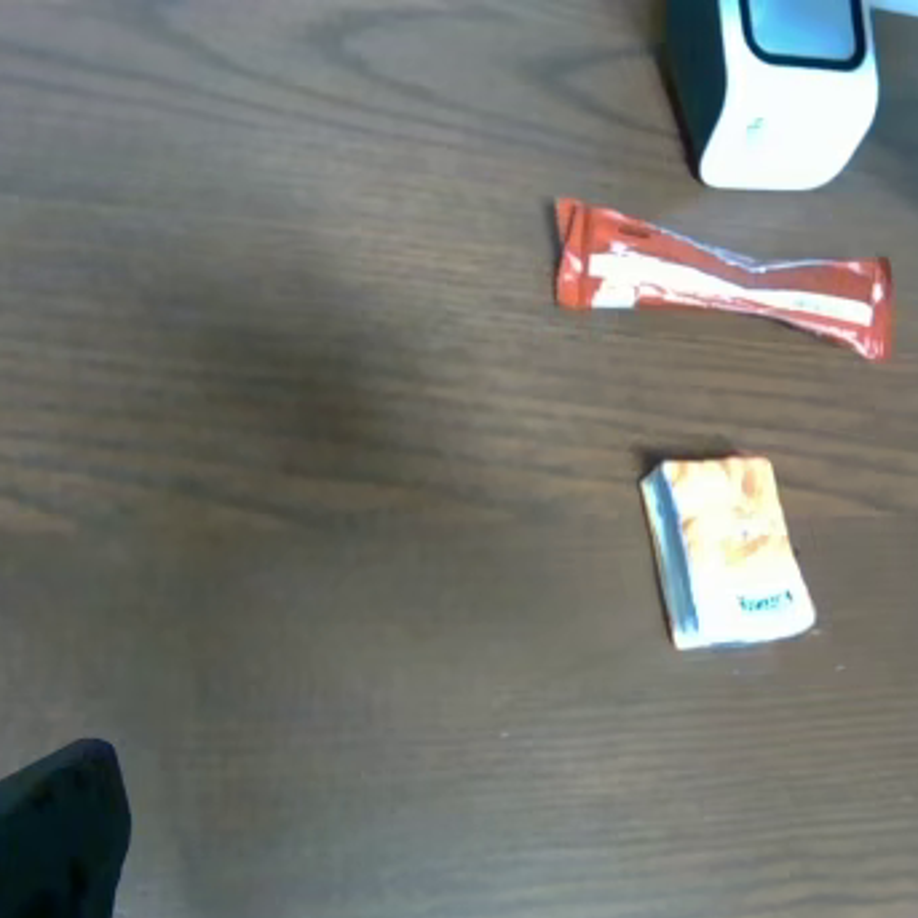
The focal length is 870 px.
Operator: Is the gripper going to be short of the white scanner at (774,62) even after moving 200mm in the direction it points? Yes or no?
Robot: Yes
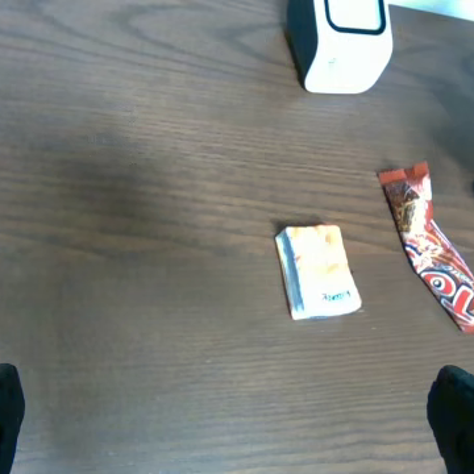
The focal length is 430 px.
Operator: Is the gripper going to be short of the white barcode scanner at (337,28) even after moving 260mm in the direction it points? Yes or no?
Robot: Yes
